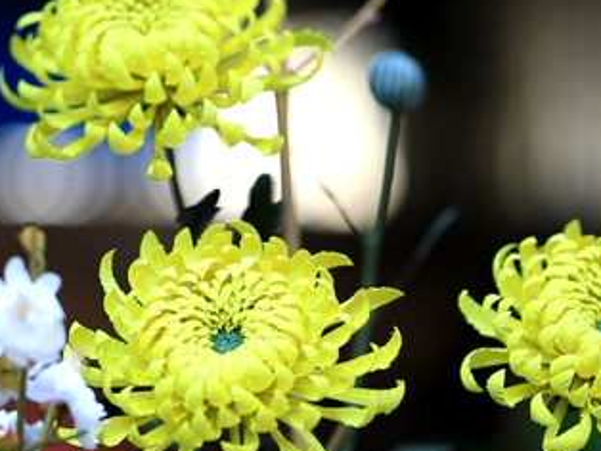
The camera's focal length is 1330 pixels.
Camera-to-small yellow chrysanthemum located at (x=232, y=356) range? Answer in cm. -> 34.3 cm.
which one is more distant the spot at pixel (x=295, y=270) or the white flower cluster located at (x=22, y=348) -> The spot at pixel (x=295, y=270).
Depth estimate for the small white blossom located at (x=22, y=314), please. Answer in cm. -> 28.7 cm.
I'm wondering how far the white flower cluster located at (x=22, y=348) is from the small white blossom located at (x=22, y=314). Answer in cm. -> 0.7 cm.
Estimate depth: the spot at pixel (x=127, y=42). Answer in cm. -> 39.8 cm.
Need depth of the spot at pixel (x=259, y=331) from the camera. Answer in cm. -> 34.6 cm.
